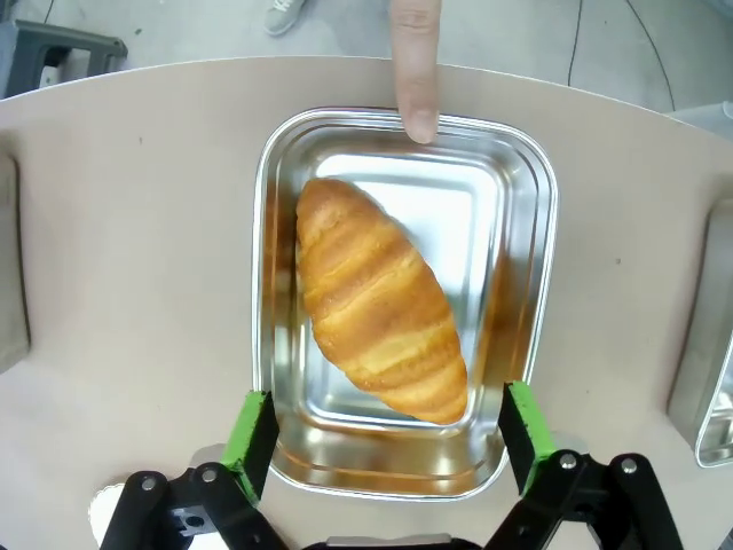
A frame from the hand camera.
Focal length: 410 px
Which is further off, the spot at pixel (641, 497) or the container at (520, 288)? Reply in plain English.
I think the container at (520, 288).
Which one is closer up, the beige counter at (136, 253) or the bread at (379, 300)? Reply in plain English.
The bread is nearer the lens.
i need the depth for the spot at pixel (652, 258)
Reply in plain English.
Its depth is about 8.5 inches.
What's the distance to the spot at pixel (60, 18) from the camera position? Reply in plain English.
40.2 inches from the camera.
What distance is the spot at pixel (414, 234) from the camera at? Reply in plain English.
Looks like 8.7 inches.
What is the depth value of the spot at pixel (404, 157)? Reply in plain English.
Close to 8.2 inches.
